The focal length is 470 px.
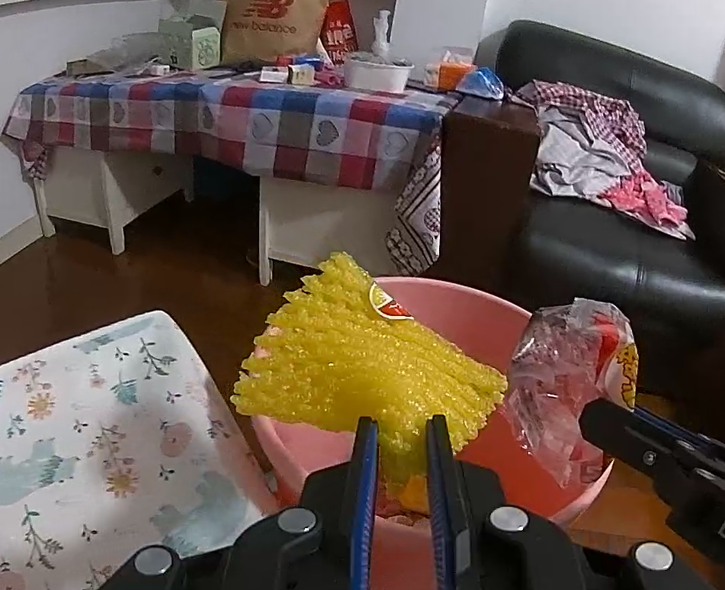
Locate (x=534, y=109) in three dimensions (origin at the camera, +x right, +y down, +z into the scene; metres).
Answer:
(0.435, -0.485, 1.091)

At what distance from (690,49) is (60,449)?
1.796 m

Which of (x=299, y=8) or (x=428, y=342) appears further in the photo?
(x=299, y=8)

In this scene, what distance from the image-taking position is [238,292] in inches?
48.22

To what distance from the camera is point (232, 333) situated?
3.566ft

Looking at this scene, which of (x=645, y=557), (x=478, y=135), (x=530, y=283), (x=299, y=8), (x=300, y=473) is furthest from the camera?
(x=299, y=8)

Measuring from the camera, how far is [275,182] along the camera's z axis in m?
1.084

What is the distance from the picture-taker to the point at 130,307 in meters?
1.131

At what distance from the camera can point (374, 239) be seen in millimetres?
1098

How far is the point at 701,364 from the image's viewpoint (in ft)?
2.966

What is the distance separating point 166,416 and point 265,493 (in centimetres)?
8.1

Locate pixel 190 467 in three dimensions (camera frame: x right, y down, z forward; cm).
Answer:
(-9.7, 9.4, 23.7)

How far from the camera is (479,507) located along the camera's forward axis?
8.4 centimetres

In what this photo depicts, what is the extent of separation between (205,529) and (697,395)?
1.200 meters

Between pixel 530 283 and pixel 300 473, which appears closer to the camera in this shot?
pixel 300 473

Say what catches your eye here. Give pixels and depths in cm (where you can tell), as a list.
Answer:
- checked-cloth table (255, 117): 96.3 cm
- black sofa (628, 224): 95.7 cm
- pink bucket (487, 330): 35.7 cm
- yellow foam fruit net (365, 380)
- brown paper bag (274, 6): 114.6 cm

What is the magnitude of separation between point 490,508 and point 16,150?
1656mm

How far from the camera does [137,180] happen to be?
132.7cm
